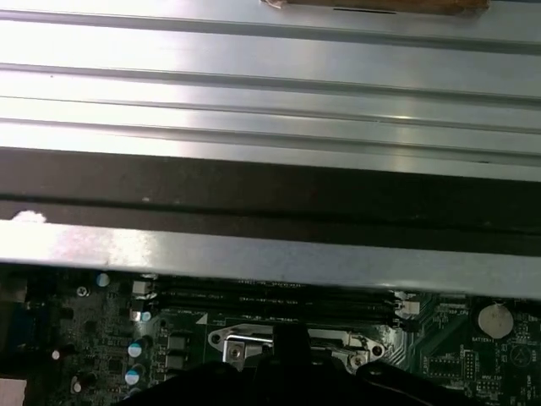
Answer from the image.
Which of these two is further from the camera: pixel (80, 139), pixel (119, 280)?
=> Pixel (80, 139)
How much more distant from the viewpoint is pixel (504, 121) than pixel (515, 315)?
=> 3.6cm
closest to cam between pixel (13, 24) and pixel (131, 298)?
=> Pixel (131, 298)
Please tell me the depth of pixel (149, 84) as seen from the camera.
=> 23.6cm
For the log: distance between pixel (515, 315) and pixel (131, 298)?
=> 22.7cm
